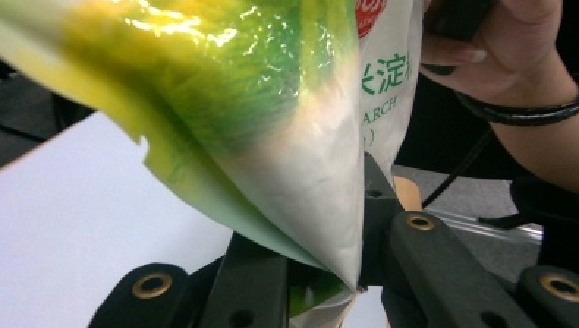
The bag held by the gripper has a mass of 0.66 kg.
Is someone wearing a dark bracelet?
Yes, there is a dark bracelet on the person's wrist.
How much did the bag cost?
Can't tell from the photo
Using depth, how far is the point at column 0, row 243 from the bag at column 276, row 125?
420 mm
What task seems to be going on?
Gripping a bag of starch
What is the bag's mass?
The bag's mass is 0.66 kg.
